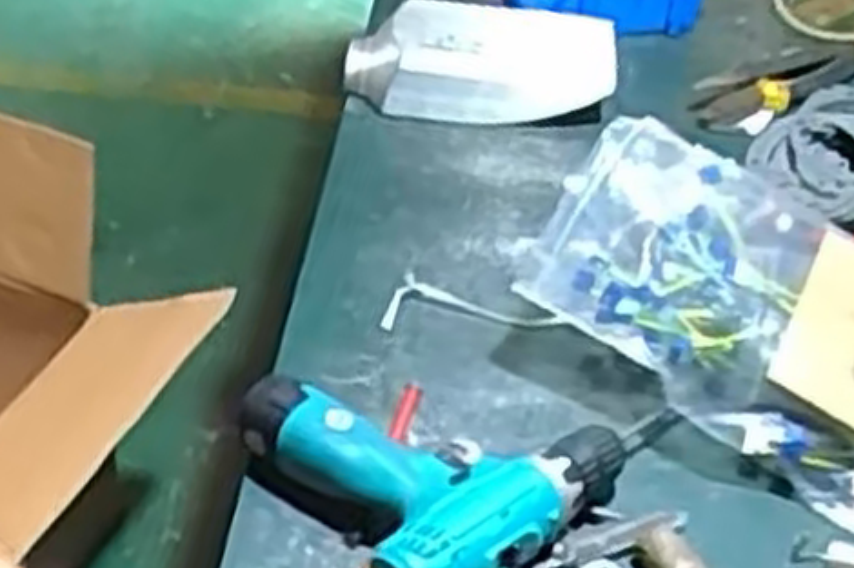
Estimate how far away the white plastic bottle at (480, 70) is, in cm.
120.7
